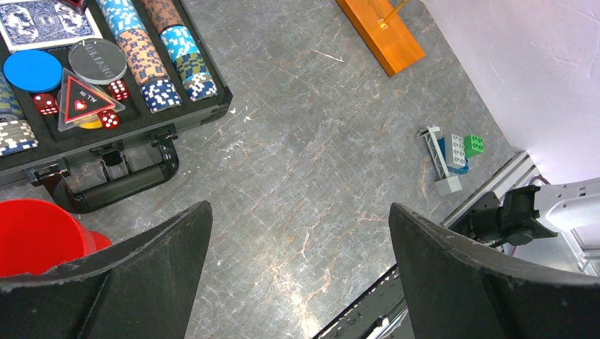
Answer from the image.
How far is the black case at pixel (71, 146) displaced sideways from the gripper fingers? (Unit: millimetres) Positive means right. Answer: -252
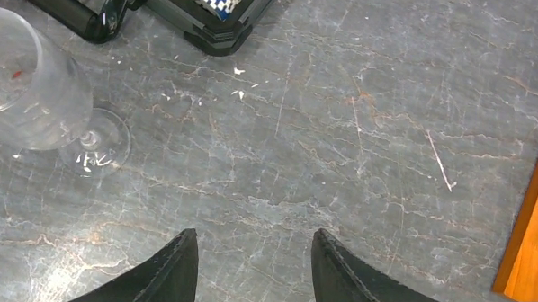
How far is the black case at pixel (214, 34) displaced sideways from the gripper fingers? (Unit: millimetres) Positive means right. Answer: -38
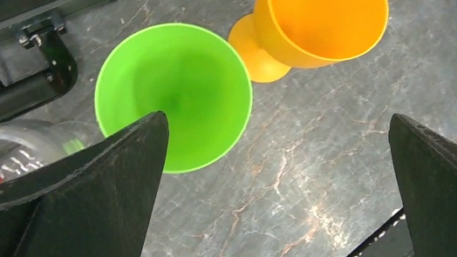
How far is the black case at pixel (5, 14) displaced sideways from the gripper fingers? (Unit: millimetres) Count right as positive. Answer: -207
